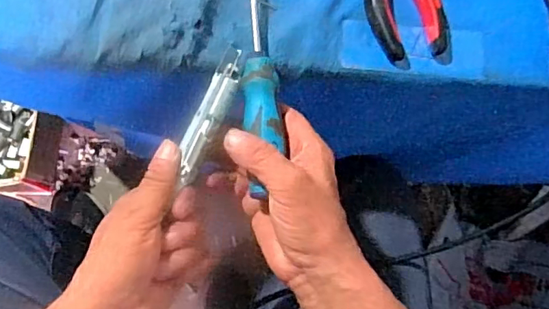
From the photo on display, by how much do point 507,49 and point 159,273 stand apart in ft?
1.063

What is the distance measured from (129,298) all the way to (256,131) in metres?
0.139

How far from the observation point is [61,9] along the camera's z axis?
0.372 meters

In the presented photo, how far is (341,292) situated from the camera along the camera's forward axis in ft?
1.090

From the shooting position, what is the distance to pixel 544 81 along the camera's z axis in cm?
42.4

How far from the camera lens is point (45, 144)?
32.22 inches

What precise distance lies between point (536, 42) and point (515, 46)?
1.6 centimetres

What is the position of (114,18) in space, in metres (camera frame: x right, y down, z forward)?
(-0.127, -0.107, 0.378)

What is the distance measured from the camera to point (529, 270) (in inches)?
39.08

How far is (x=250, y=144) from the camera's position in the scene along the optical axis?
345mm

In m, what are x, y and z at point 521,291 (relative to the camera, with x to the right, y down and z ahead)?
(0.432, 0.240, 0.996)

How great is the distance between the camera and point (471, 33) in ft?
1.419

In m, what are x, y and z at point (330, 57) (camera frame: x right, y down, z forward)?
(0.042, -0.078, 0.402)

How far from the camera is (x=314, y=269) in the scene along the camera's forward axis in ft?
1.102

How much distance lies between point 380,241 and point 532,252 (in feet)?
1.877

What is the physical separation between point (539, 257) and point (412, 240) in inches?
20.94

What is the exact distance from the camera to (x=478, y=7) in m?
0.437
